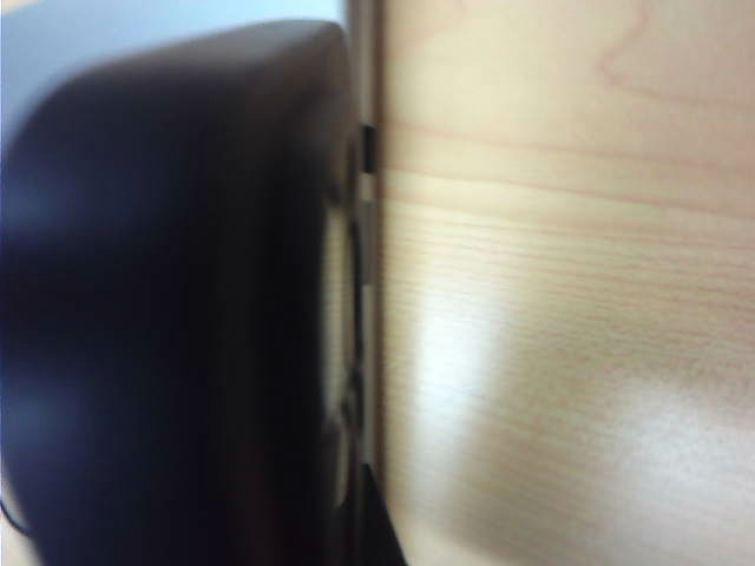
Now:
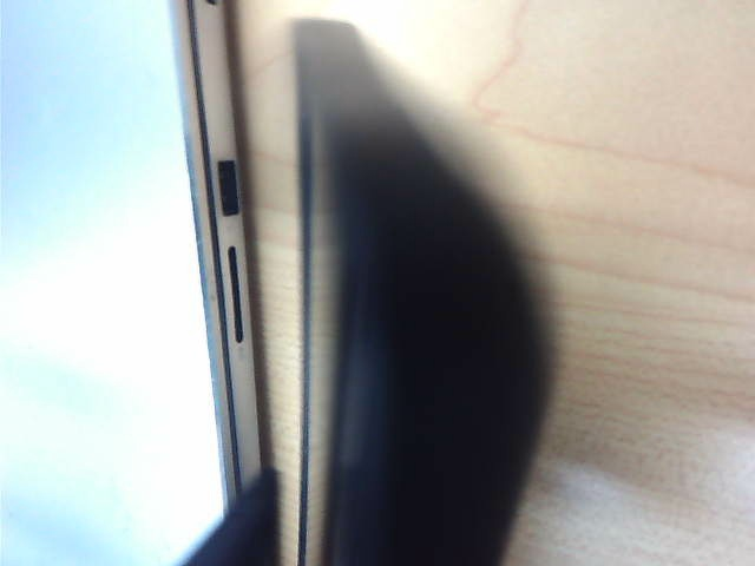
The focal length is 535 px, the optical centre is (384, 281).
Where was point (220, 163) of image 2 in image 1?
[364, 126]
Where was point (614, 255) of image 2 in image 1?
[728, 197]
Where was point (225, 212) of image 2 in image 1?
[365, 169]
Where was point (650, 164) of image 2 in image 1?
out of view
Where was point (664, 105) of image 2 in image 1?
out of view
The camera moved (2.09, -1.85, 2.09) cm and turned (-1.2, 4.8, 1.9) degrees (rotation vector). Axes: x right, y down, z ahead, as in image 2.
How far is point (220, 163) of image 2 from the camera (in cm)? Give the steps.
Same point in image 1: (364, 126)
Lens distortion: small
With the camera's turn undone = (364, 126) rotated by (1.2, -4.8, -1.9) degrees = (313, 114)
Shift in x = 313 − 220 = 93 px
Pixels from centre = 313 − 384 = -71 px
Depth = (focal length × move right − pixels from centre × move ahead) ÷ shift = (535 × 2.09 − (-71) × 2.09) ÷ 93 = (1118.15 − (-148.39)) ÷ 93 = 1266.54 ÷ 93 = 13.6 cm
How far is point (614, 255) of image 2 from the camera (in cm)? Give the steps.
Same point in image 1: (728, 197)
Lens distortion: small
With the camera's turn undone = (728, 197) rotated by (1.2, -4.8, -1.9) degrees = (666, 180)
Shift in y = 180 − 255 = -75 px
Pixels from centre = 180 − 281 = -101 px
Depth = (focal length × move down − pixels from centre × move ahead) ÷ shift = (535 × (-1.85) − (-101) × 2.09) ÷ (-75) = (-989.75 − (-211.09)) ÷ (-75) = -778.66 ÷ (-75) = 10.4 cm
